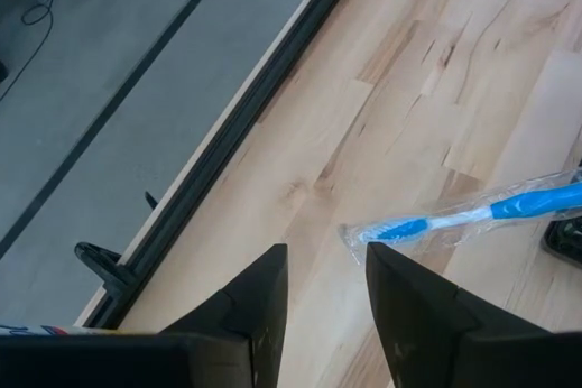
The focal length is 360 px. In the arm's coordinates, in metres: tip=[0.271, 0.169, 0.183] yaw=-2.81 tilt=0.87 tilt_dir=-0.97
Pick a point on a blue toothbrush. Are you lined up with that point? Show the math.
Blue toothbrush: pixel (407, 227)
Spot straight below the gripper: (388, 327)
Gap right in the image ≈ 0.024 m
Gap up in the image ≈ 0.026 m
Image right, in the arm's axes = (cos(yaw), sin(yaw)) = (cos(-2.81), sin(-2.81)) = (-0.946, -0.326)
Image up, in the arm's axes = (-sin(yaw), cos(yaw)) = (0.326, -0.946)
Move = gap right * image right + gap up * image up = 0.024 * (-0.946, -0.326) + 0.026 * (0.326, -0.946) = (-0.014, -0.032) m
Target = tip + move = (0.271, 0.169) + (-0.014, -0.032) = (0.257, 0.137) m
Length of the move = sqrt((-0.014)^2 + (-0.032)^2) = 0.035 m
Lined up (within 0.02 m)? 0.035 >= 0.02, so no
